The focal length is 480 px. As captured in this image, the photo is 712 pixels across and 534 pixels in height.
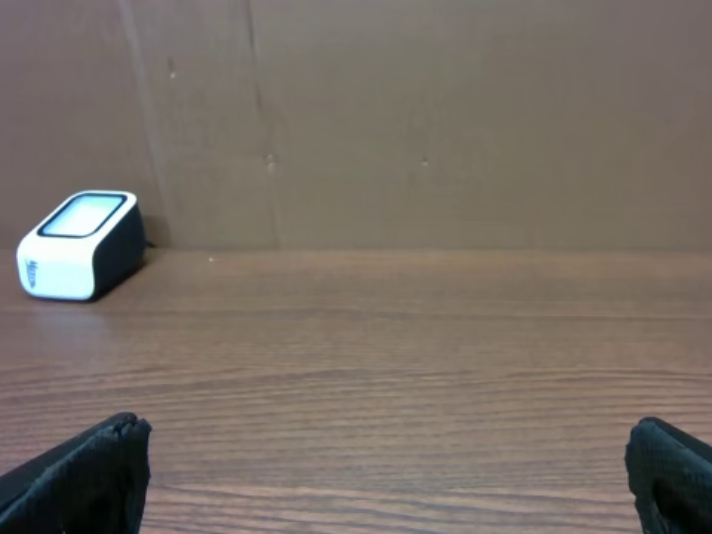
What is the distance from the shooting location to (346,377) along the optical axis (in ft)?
1.32

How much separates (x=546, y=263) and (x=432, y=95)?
0.807 ft

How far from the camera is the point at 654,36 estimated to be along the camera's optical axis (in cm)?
49.6

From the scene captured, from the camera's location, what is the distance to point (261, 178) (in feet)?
2.04

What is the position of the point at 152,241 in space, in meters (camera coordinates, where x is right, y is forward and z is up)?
(-0.275, 0.679, 0.035)

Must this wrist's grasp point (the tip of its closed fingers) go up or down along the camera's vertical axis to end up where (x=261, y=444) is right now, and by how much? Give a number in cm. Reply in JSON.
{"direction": "down", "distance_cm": 8.9}

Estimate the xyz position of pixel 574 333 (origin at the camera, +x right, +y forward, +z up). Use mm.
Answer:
(208, 440, -63)

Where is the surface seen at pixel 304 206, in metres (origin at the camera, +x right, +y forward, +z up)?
(-0.064, 0.632, 0.078)

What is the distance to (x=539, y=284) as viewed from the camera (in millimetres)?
533

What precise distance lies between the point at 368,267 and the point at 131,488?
505 millimetres

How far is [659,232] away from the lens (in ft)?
1.93

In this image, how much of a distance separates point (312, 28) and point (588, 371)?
45.4cm

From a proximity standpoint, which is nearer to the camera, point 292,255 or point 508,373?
point 508,373

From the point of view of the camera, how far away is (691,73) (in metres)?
0.51

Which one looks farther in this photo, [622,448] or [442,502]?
[622,448]

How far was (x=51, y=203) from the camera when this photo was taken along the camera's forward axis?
675 mm

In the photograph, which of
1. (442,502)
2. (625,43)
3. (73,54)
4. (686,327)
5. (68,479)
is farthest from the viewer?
(73,54)

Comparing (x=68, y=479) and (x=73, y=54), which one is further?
(x=73, y=54)

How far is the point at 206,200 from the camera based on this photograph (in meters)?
0.64

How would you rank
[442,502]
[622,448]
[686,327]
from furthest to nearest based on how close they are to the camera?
[686,327] > [622,448] > [442,502]

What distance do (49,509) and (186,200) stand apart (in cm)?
61.4

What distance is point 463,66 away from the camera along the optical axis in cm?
53.5

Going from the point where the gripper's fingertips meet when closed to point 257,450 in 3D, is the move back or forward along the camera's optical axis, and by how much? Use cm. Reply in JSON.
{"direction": "forward", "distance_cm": 24.4}

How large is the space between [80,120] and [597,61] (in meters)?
0.62

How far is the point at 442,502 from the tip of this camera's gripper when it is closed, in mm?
226

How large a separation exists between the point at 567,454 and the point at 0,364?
0.48m

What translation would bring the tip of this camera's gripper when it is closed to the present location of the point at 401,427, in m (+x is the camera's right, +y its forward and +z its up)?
(0.025, 0.252, -0.082)
